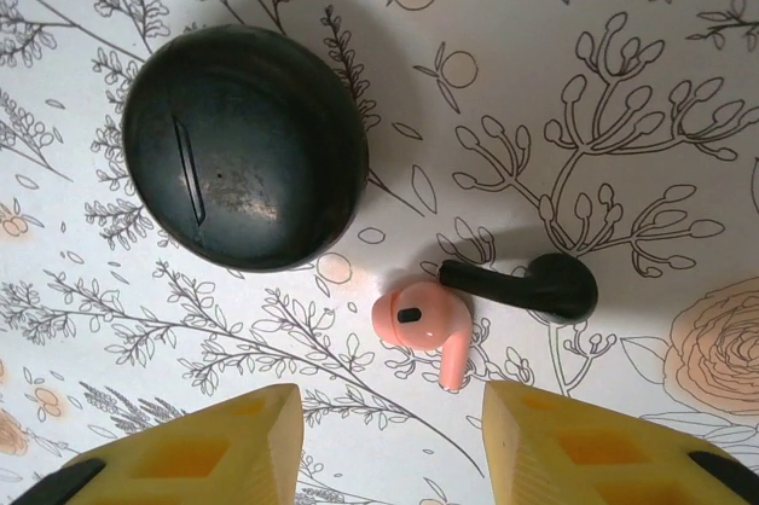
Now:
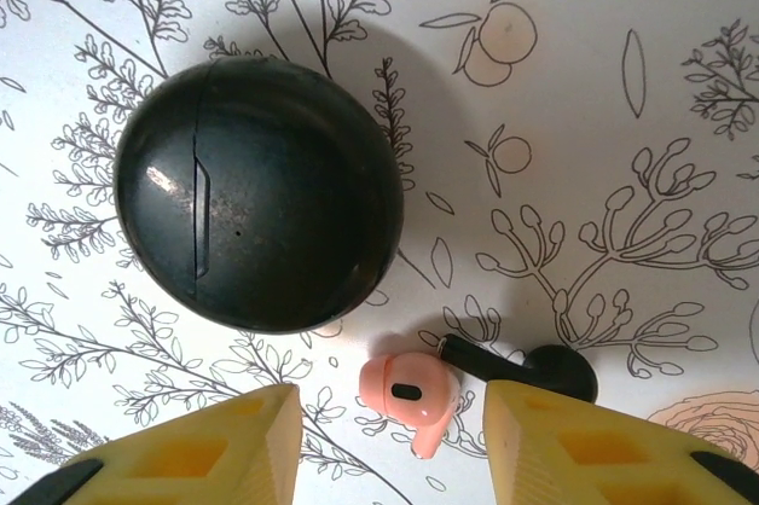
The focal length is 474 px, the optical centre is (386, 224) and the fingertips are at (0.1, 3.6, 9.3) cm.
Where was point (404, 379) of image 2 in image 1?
[407, 305]
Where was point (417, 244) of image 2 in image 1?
[397, 176]
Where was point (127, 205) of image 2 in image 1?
[135, 173]
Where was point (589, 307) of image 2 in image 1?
[576, 209]
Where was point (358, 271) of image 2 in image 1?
[331, 200]
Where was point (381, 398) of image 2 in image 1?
[392, 329]
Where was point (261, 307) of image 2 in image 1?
[256, 245]
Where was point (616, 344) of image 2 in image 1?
[616, 244]
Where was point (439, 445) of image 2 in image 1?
[467, 378]
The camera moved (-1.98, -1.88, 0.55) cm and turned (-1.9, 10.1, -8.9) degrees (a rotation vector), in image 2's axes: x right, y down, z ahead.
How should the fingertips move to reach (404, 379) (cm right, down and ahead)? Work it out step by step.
Same point in image 1: (407, 305)
Lens distortion: small
Corrected for the turn = (407, 305) rotated by (1.9, -10.1, 8.9) degrees = (312, 285)
Disparity in y = 285 - 379 = -94 px
Pixels from centre = 285 - 224 = 61 px
Depth = (focal length · move down - pixels from centre · move ahead) / disparity = (474 · (-1.88) - 61 · 0.55) / (-94) = (-891.12 - 33.55) / (-94) = -924.67 / (-94) = 9.8 cm
Right of the camera = (x - centre x) · depth / focal length = (404 - 386) · 9.8 / 474 = 0.4 cm
Down from the camera = (y - centre y) · depth / focal length = (379 - 224) · 9.8 / 474 = 3.2 cm
From the fingertips = (right, down, depth) - fingertips = (0.4, 3.2, 9.8) - (0.1, 3.6, 9.3) = (0.3, -0.4, 0.5) cm
If I closed now, would that point be between the fingertips? maybe
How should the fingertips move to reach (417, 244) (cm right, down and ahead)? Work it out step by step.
Same point in image 1: (397, 176)
Lens distortion: small
Corrected for the turn = (397, 176) rotated by (1.9, -10.1, 8.9) degrees = (322, 155)
Disparity in x = 322 - 417 = -95 px
Pixels from centre = 322 - 386 = -64 px
Depth = (focal length · move right - pixels from centre · move ahead) / disparity = (474 · (-1.98) - (-64) · 0.55) / (-95) = (-938.52 - (-35.2)) / (-95) = -903.32 / (-95) = 9.5 cm
Right of the camera = (x - centre x) · depth / focal length = (417 - 386) · 9.5 / 474 = 0.6 cm
Down from the camera = (y - centre y) · depth / focal length = (244 - 224) · 9.5 / 474 = 0.4 cm
From the fingertips = (right, down, depth) - fingertips = (0.6, 0.4, 9.5) - (0.1, 3.6, 9.3) = (0.5, -3.2, 0.2) cm
If I closed now, would that point be between the fingertips? no
